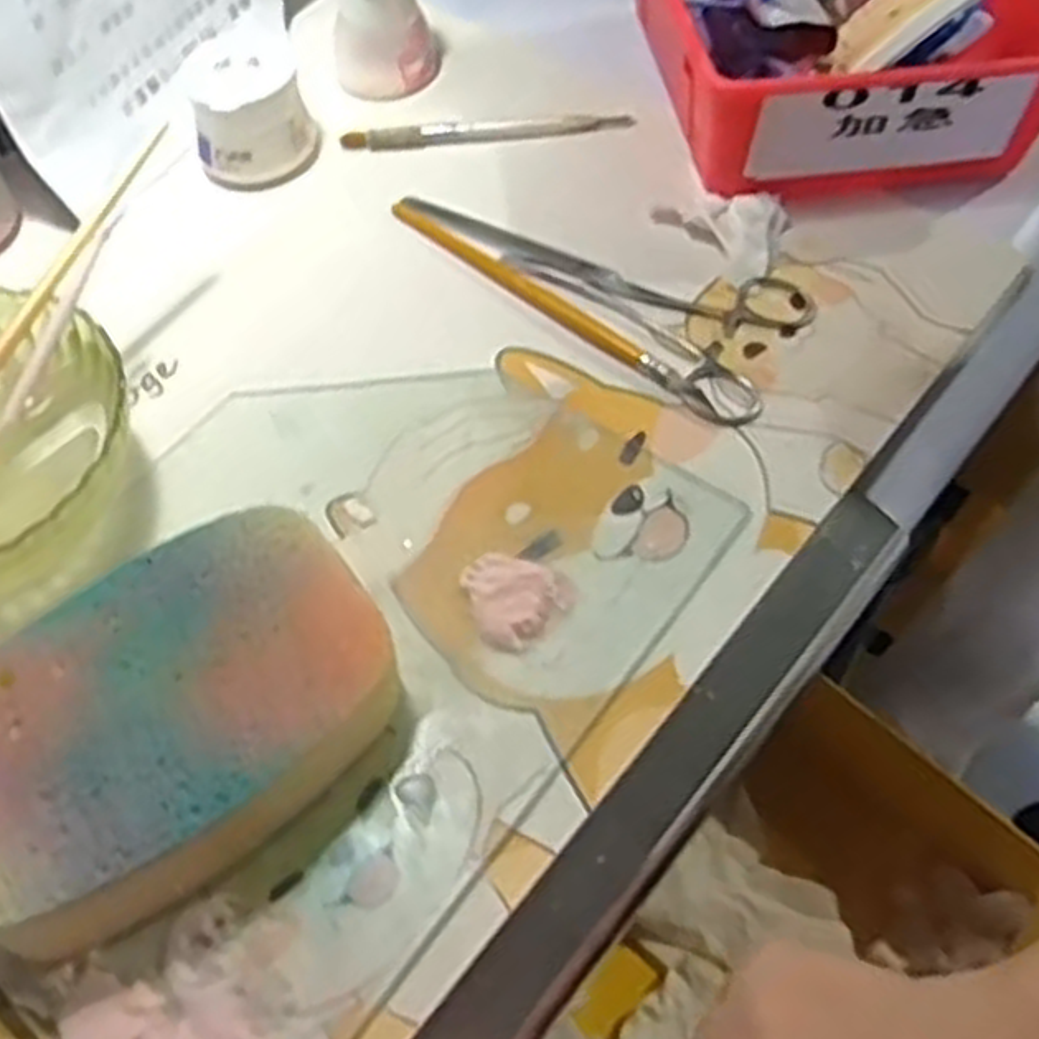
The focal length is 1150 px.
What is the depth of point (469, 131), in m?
0.52
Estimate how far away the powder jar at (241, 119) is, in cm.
52.3
